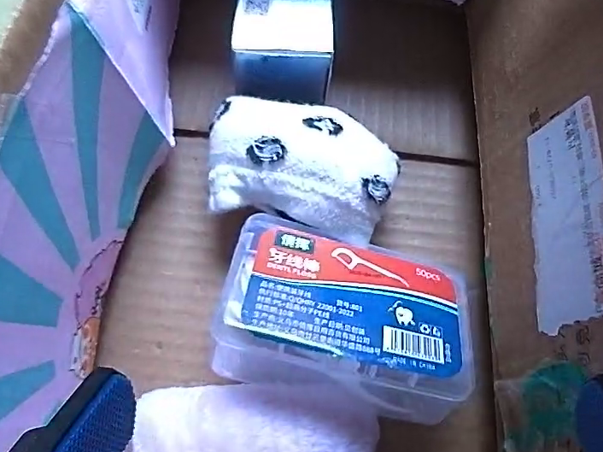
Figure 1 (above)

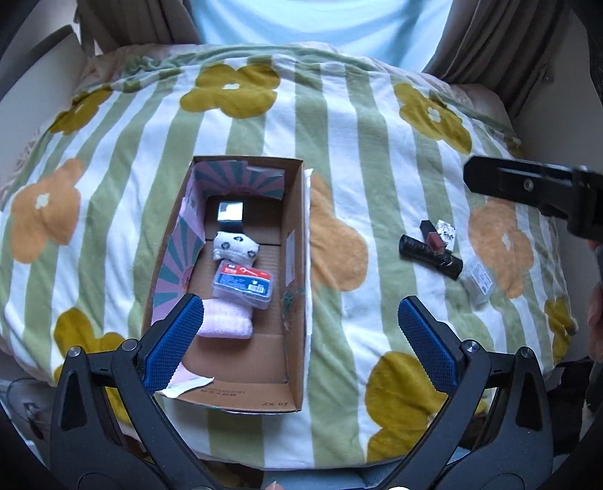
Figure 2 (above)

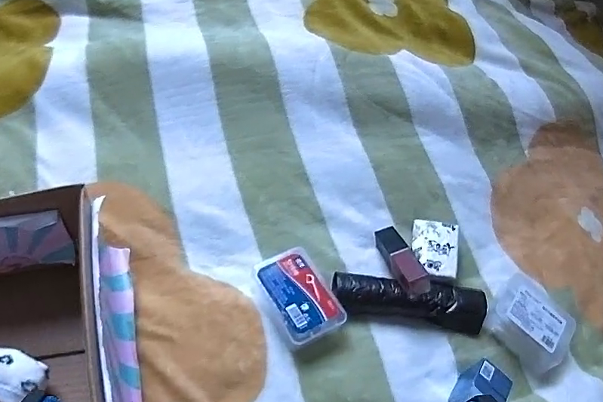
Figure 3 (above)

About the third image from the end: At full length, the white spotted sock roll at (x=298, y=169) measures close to 6.6 centimeters.
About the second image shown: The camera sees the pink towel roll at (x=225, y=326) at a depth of 26.4 centimeters.
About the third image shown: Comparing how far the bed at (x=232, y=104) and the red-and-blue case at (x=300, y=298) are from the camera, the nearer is the red-and-blue case.
